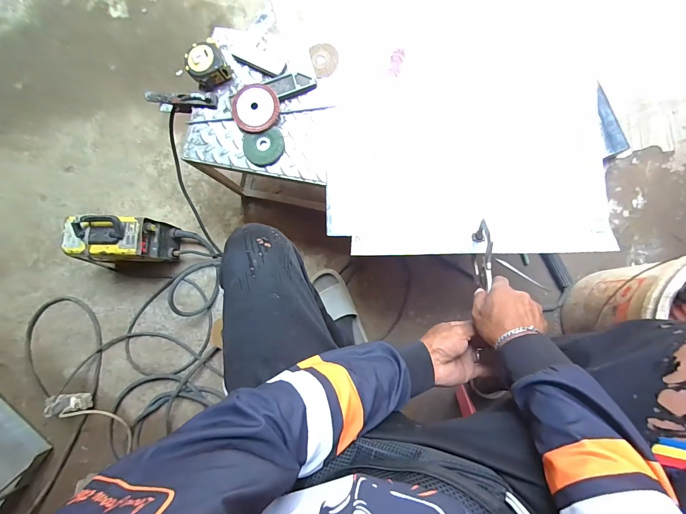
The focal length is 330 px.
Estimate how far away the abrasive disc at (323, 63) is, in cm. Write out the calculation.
Edges: (323, 43), (323, 78)
True span ≈ 7.1 cm
Span in pixels = 78 - 43 = 35 px
Depth = focal length · true span / span in pixels = 330 · 7.1 / 35 = 66.9 cm
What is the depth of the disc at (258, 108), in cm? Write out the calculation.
Edges: (255, 83), (255, 133)
True span ≈ 10.1 cm
Span in pixels = 133 - 83 = 50 px
Depth = focal length · true span / span in pixels = 330 · 10.1 / 50 = 66.7 cm
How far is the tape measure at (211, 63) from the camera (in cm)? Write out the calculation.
Edges: (193, 44), (217, 86)
True span ≈ 10.2 cm
Span in pixels = √((217 - 193)² + (86 - 44)²) = 48 px
Depth = focal length · true span / span in pixels = 330 · 10.2 / 48 = 70.1 cm
